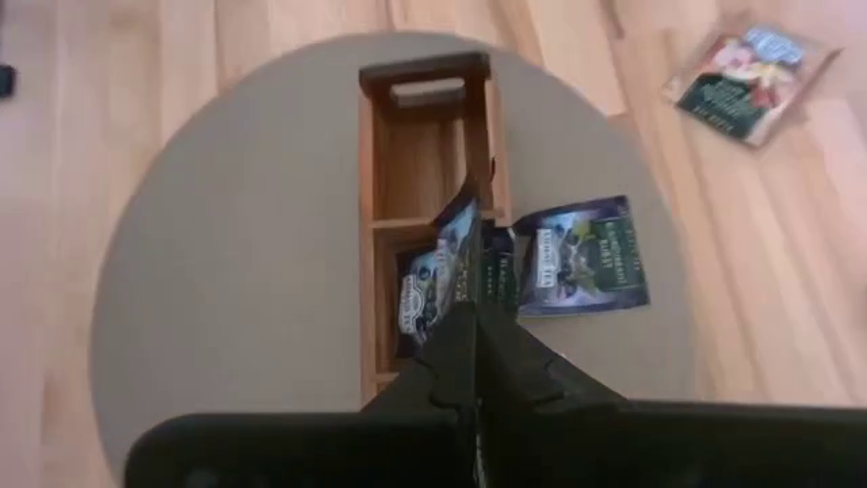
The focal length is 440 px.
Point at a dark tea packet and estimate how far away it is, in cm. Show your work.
Location: (583, 273)
Opposite edges: (572, 204), (584, 312)
Size in the image = √((584 - 572)² + (312 - 204)²) = 109 px
Physical size ≈ 6.4 cm
Depth = focal length · physical size / size in the image = 440 · 6.4 / 109 = 25.8 cm
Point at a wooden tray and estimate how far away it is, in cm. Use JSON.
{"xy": [428, 113], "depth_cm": 26.5}
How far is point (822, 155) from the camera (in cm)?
24.9
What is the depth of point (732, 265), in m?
0.24
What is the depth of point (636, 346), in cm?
24.3
